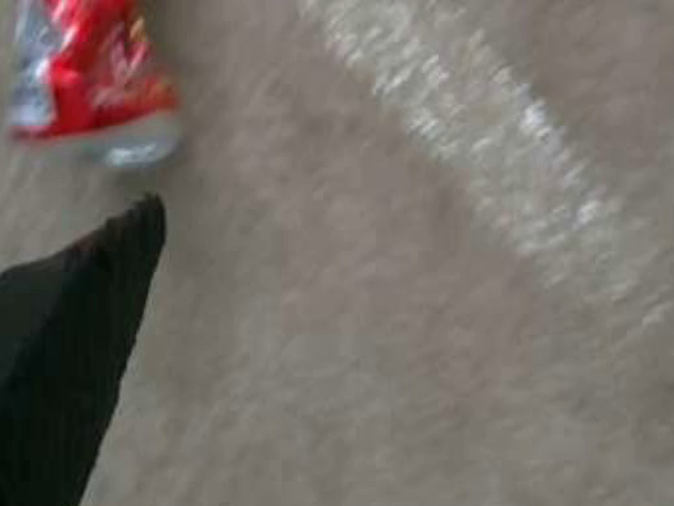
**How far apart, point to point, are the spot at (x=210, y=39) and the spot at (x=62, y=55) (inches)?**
2.5 in

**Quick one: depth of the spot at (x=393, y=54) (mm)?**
241 mm

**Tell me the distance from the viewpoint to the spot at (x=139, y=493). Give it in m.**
0.241 m

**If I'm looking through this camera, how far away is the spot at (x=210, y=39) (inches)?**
9.4 in

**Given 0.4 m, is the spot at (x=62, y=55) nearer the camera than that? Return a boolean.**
True

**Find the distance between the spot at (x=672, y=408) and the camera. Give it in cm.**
24.6 cm

